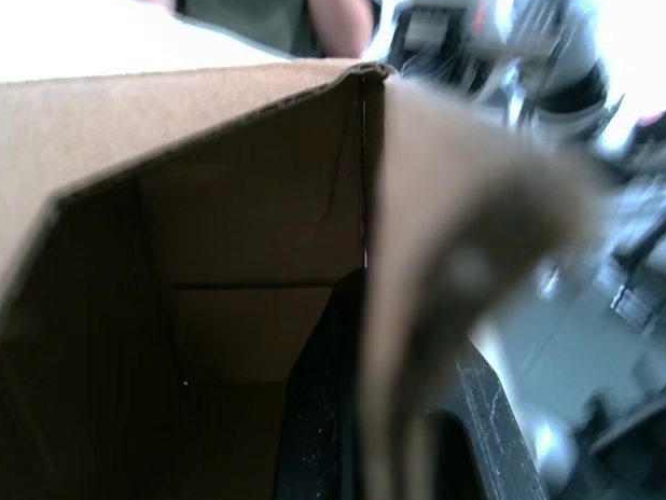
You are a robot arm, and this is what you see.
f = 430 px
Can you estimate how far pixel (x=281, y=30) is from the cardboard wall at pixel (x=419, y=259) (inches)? 37.3 in
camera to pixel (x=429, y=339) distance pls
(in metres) 0.062 m.
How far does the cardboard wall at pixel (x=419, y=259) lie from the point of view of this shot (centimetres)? About 6.0 cm.
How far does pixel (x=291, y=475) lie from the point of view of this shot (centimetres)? It's 5.5 cm away.
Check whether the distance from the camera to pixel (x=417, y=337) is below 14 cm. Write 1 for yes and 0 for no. 1
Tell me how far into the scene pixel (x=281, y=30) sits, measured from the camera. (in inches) Depth: 34.7 in.
